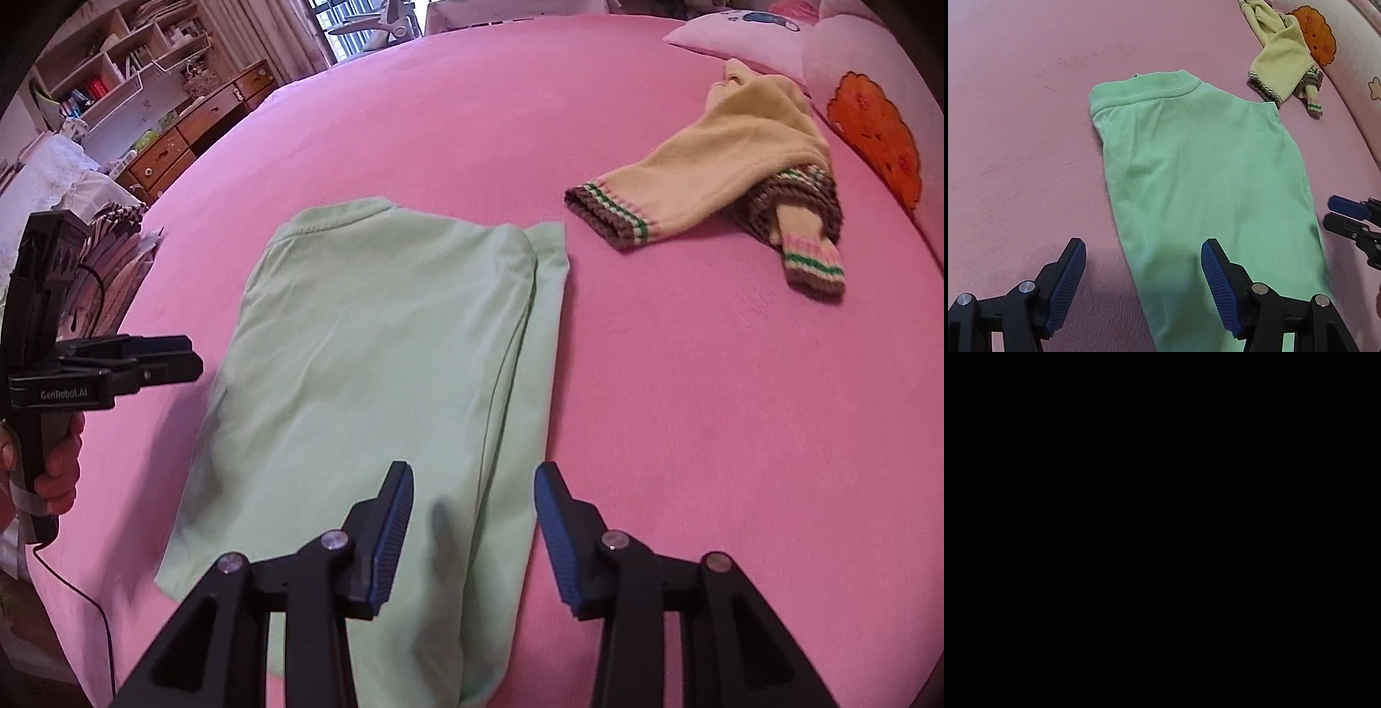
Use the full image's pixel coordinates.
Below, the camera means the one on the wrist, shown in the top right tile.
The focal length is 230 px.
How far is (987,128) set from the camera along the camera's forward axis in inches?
5.40

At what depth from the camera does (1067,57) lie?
0.638ft

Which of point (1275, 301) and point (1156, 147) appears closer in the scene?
point (1275, 301)

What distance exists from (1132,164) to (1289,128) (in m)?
0.25

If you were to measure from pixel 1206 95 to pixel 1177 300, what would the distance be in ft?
0.58

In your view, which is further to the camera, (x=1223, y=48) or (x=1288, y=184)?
(x=1223, y=48)

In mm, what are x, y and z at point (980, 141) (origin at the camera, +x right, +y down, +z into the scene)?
(-139, -28, 131)

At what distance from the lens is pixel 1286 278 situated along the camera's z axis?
17.4 centimetres

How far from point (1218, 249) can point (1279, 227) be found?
0.12 m

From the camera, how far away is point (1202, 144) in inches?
7.71

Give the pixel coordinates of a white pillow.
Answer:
(1364,89)

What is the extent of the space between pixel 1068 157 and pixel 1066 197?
0.03 m

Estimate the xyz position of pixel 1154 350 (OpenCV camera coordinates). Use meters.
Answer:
(-0.004, 0.119, 0.123)

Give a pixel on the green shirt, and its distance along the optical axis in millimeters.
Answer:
(1201, 171), 187 millimeters

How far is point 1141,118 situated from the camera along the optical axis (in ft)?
0.56

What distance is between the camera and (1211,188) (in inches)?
7.32

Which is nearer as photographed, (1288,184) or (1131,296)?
(1131,296)

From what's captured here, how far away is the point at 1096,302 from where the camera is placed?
124 mm

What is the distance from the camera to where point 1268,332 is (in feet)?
0.17

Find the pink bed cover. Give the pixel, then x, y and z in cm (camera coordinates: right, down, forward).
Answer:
(975, 101), at (-16.4, -6.9, 14.1)
